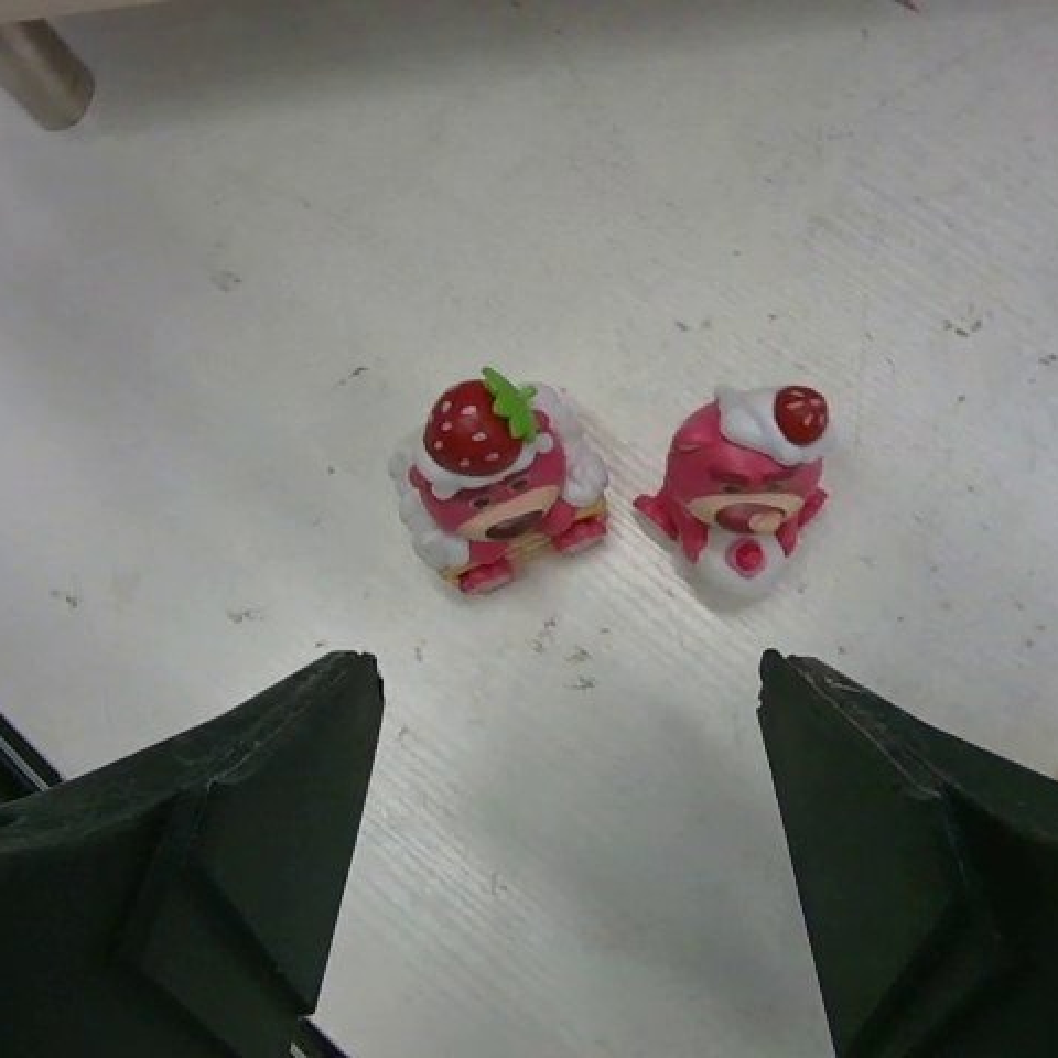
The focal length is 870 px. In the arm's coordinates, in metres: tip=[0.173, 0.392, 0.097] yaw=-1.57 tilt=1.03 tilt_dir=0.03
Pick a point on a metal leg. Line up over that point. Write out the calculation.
Metal leg: pixel (27, 56)
Going straight down, the gripper lands at: (577, 649)
Error right in the picture ≈ -0.164 m
Error up in the picture ≈ 0.174 m
Picture right, in the arm's axes = (cos(yaw), sin(yaw)) = (cos(-1.57), sin(-1.57)) = (0.001, -1.000)
Picture up, in the arm's axes = (-sin(yaw), cos(yaw)) = (1.000, 0.001)
Move = error right × picture right + error up × picture up = -0.164 × (0.001, -1.000) + 0.174 × (1.000, 0.001) = (0.174, 0.164) m
New position = tip + move = (0.173, 0.392) + (0.174, 0.164) = (0.347, 0.556) m
Length of the move = √(0.174² + 0.164²) = 0.239 m
Lined up before the move (within 0.02 m)? 0.239 ≥ 0.02, so no
